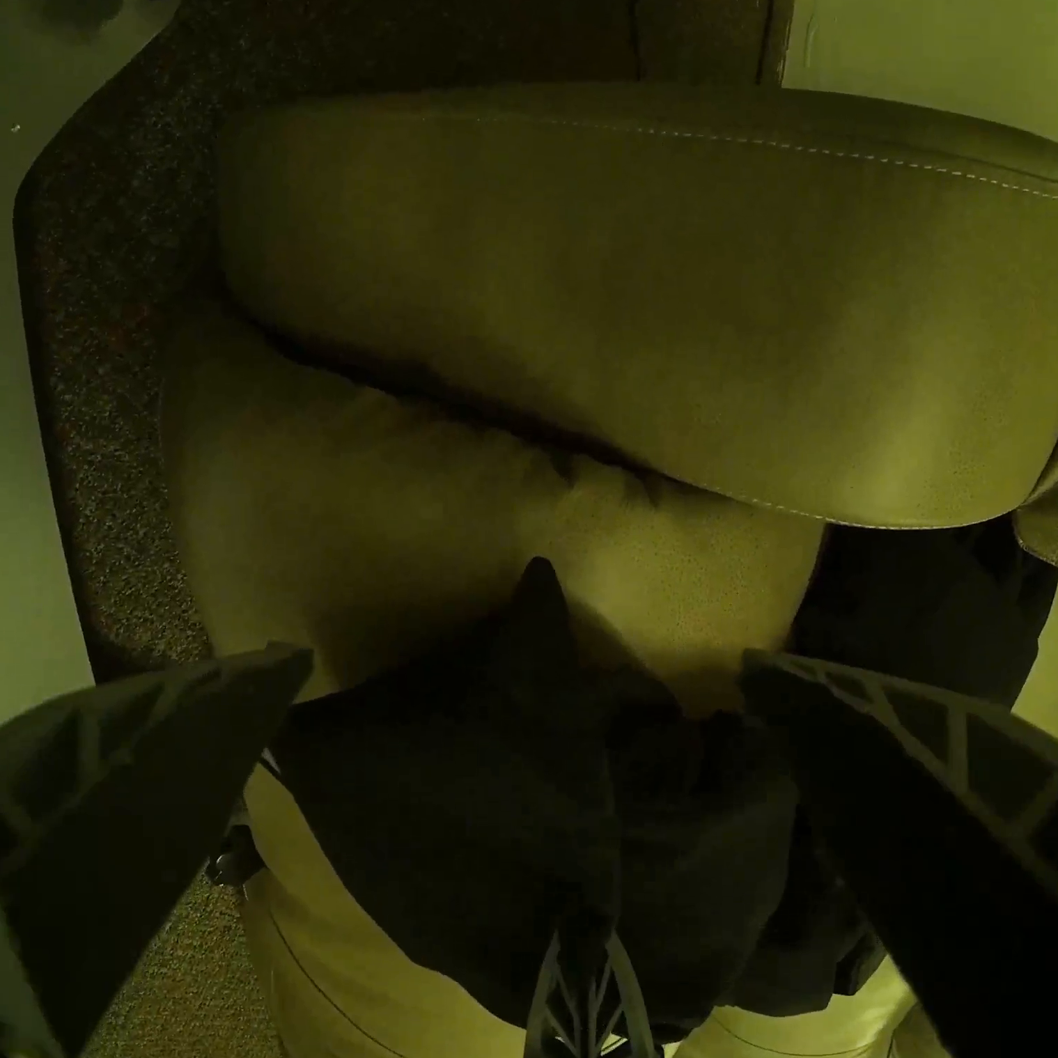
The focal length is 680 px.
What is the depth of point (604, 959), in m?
0.21
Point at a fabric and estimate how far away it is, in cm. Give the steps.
Pixel: (535, 252)
Edges: (609, 447), (692, 88)
Span in pixels = √((692 - 609)² + (447 - 88)²) = 368 px
Physical span ≈ 13.0 cm
Depth = focal length · physical span / span in pixels = 680 · 13.0 / 368 = 24.0 cm
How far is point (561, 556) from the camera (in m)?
0.24
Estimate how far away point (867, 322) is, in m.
0.21
